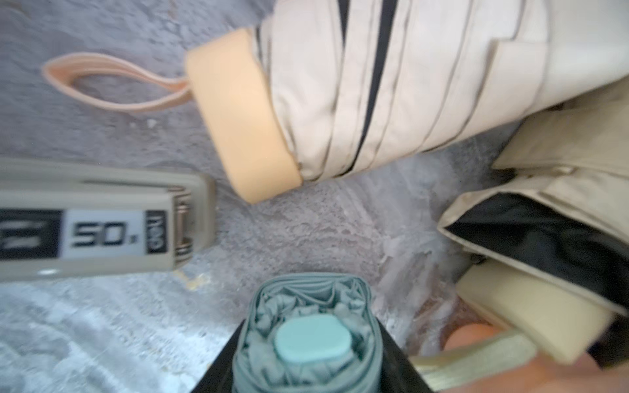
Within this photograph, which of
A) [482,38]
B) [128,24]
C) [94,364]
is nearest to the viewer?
[482,38]

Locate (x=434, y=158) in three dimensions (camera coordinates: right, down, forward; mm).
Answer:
(60, -19, 105)

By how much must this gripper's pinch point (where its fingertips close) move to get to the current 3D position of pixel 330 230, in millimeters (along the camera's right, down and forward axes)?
(10, -37, 10)

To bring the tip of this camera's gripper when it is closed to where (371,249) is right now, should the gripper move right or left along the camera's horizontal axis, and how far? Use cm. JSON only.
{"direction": "right", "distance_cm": 3.1}

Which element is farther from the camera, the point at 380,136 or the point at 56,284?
the point at 56,284

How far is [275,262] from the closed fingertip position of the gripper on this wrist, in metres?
0.03

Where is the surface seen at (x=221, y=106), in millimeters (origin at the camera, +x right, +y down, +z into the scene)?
(-27, -27, 68)

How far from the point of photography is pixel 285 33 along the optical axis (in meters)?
0.06

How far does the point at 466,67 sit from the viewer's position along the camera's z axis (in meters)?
0.06

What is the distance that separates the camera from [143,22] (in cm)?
8.4

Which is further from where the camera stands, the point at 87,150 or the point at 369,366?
the point at 87,150

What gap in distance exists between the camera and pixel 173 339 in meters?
0.11

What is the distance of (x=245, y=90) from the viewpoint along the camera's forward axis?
66mm

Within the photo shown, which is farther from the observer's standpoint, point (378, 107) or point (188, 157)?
point (188, 157)

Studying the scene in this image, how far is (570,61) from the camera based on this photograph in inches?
2.52

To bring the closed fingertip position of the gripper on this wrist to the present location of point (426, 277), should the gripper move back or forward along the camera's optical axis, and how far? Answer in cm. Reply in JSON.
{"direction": "forward", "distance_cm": 2.0}

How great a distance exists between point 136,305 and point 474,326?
6.76 inches

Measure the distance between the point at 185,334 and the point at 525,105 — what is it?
0.530ft

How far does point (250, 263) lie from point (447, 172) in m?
0.10

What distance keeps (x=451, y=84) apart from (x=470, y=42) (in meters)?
0.01

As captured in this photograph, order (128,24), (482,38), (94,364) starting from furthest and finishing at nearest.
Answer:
1. (94,364)
2. (128,24)
3. (482,38)

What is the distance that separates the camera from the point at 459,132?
73mm

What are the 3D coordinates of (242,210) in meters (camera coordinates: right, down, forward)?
(-0.030, 0.004, 0.100)

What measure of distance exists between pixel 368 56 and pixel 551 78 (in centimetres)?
5.7

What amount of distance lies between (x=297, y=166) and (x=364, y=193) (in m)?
0.04

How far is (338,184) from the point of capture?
0.10 m

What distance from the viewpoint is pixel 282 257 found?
0.10m
